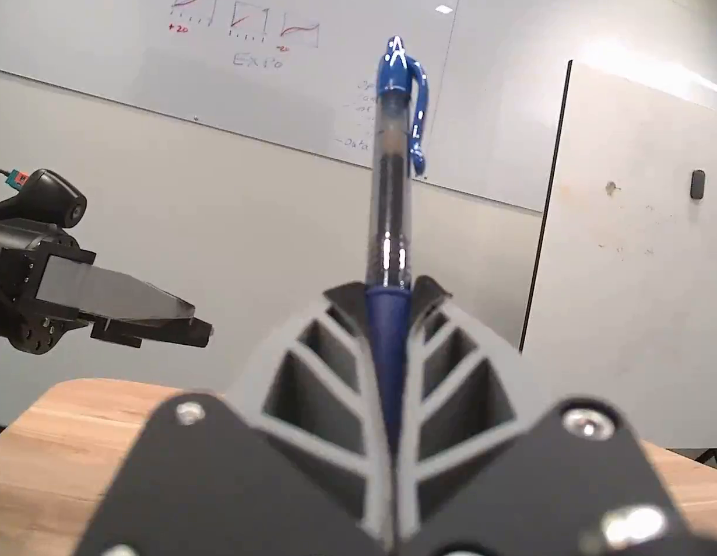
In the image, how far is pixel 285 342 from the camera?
4.05 inches

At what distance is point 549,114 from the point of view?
2.335 meters

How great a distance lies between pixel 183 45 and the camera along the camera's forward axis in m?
1.836

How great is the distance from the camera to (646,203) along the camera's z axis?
2.191 m

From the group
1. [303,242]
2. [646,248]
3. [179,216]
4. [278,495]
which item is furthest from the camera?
[646,248]

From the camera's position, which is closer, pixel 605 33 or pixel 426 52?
pixel 426 52

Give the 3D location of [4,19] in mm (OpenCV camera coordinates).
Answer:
(-1170, -795, 1649)

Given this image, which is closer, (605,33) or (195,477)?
(195,477)

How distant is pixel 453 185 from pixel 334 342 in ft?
7.193

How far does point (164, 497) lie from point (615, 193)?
2341 millimetres

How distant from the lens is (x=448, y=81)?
2.161m

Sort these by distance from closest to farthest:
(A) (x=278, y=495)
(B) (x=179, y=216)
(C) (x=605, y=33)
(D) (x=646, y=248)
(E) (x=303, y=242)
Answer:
(A) (x=278, y=495) < (B) (x=179, y=216) < (E) (x=303, y=242) < (D) (x=646, y=248) < (C) (x=605, y=33)

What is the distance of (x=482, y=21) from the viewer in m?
2.165

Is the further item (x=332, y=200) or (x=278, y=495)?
(x=332, y=200)

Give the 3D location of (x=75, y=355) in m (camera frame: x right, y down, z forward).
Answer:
(-0.928, 0.272, 1.896)

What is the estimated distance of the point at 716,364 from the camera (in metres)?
2.418

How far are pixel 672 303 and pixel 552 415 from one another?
8.408ft

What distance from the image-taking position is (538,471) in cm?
7.1

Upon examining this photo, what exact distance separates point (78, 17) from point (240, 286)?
106.1 cm

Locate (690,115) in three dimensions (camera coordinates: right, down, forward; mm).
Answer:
(1405, -640, 2188)

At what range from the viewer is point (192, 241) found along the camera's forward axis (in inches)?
77.10

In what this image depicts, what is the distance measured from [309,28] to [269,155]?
0.497 metres

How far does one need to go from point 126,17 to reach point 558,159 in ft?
5.354
